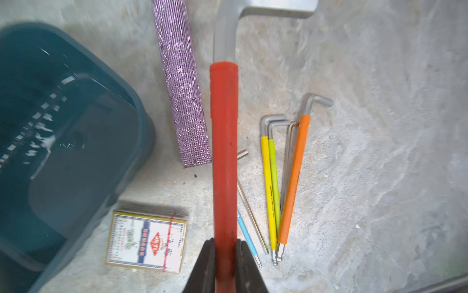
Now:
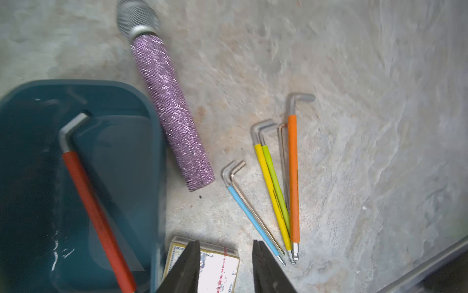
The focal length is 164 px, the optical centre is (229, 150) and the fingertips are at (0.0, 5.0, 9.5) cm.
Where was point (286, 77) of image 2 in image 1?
[308, 76]
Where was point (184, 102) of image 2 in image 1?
[194, 73]
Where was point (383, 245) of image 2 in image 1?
[368, 267]
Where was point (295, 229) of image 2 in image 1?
[285, 230]
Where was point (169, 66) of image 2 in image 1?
[185, 29]
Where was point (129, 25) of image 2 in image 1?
out of view
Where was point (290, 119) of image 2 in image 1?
[303, 119]
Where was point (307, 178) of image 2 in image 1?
[307, 183]
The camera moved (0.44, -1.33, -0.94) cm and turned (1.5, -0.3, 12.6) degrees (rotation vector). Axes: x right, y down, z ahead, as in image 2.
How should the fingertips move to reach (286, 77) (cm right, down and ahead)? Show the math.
In image 1: (308, 76)
Lens distortion: small, but non-square pixels can throw off triangulation
Depth ≈ 24.2 cm
Right of the camera ≈ 8.5 cm
Down from the camera ≈ -10.1 cm
From the fingertips = (right, down, depth) - fingertips = (8.5, -10.1, 24.2) - (0.0, 5.0, 9.5) = (8.5, -15.1, 14.7) cm
Between the fingers? no
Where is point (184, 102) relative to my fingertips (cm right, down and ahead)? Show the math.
In image 1: (194, 73)
Lens distortion: small, but non-square pixels can throw off triangulation
Depth ≈ 20.1 cm
Right of the camera ≈ -5.5 cm
Down from the camera ≈ -5.5 cm
From the fingertips = (right, down, depth) - fingertips = (-5.5, -5.5, 20.1) - (0.0, 5.0, 9.5) = (-5.5, -10.5, 10.6) cm
Between the fingers? no
